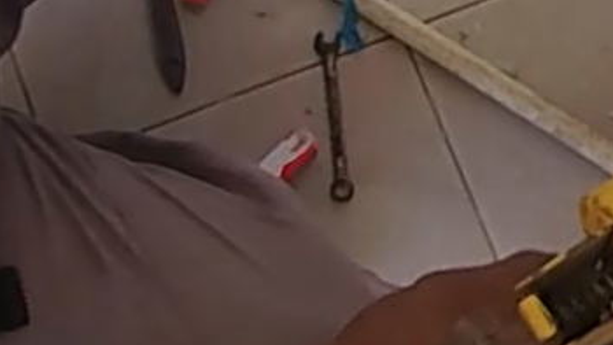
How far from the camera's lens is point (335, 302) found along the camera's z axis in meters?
0.448

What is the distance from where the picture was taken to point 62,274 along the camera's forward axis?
457 mm

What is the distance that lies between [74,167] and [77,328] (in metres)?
0.092

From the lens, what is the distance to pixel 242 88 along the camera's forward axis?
2.859 feet

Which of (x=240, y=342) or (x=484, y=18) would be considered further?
(x=484, y=18)

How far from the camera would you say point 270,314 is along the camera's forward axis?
43.9cm

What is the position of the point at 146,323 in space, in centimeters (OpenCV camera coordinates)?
(-6.4, 6.0, 43.7)

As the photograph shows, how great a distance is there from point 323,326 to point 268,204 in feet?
0.251

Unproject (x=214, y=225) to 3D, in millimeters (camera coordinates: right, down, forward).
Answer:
(-41, 23, 478)

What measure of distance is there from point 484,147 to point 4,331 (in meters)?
0.494

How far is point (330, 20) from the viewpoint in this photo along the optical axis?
877mm

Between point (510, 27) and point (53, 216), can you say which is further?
point (510, 27)

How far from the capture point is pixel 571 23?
0.865 meters

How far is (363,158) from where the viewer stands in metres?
0.855

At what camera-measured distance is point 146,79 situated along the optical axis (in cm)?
90.4

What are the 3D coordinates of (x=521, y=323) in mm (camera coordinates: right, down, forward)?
(60, 42, 299)

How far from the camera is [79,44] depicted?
0.912 metres

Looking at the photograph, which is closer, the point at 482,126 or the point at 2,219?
the point at 2,219

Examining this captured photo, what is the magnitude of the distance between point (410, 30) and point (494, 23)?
0.248 feet

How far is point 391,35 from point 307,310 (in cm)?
45.2

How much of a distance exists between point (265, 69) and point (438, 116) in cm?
14.6

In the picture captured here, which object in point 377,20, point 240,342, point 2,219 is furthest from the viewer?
point 377,20

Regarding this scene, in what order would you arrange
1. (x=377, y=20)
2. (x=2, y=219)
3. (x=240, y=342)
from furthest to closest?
1. (x=377, y=20)
2. (x=2, y=219)
3. (x=240, y=342)
